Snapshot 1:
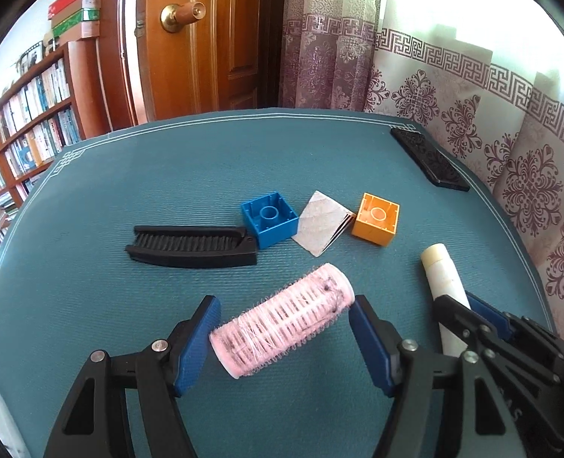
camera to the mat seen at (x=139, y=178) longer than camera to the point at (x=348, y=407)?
Yes.

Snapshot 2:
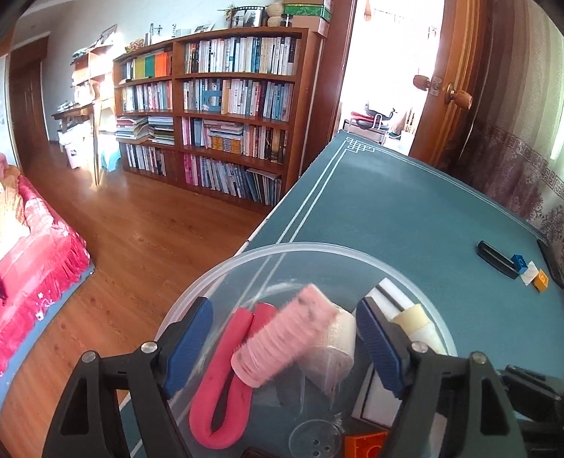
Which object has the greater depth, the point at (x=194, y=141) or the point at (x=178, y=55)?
The point at (x=194, y=141).

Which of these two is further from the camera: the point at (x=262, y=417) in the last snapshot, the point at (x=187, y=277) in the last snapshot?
The point at (x=187, y=277) in the last snapshot.

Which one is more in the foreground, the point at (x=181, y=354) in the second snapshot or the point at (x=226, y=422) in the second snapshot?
The point at (x=181, y=354) in the second snapshot.

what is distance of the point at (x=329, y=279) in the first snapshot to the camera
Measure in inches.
~4.2 in.

